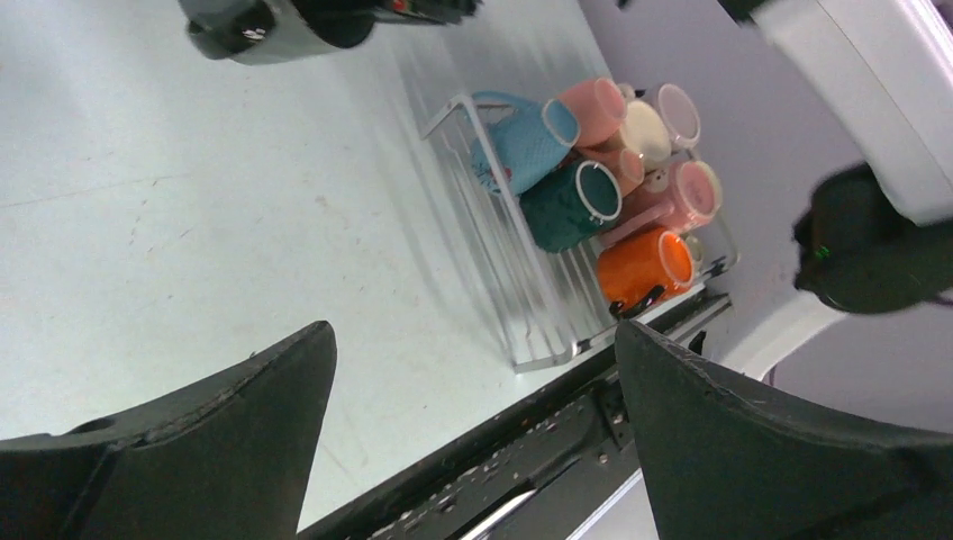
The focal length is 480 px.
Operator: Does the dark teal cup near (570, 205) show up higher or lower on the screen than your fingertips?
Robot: Higher.
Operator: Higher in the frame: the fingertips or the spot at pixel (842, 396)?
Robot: The fingertips.
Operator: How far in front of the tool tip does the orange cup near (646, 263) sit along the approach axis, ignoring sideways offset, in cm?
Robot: 27.7 cm.
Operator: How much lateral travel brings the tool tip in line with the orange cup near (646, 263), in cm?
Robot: 19.5 cm to the right.
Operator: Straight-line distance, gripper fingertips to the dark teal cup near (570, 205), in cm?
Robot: 37.4 cm.
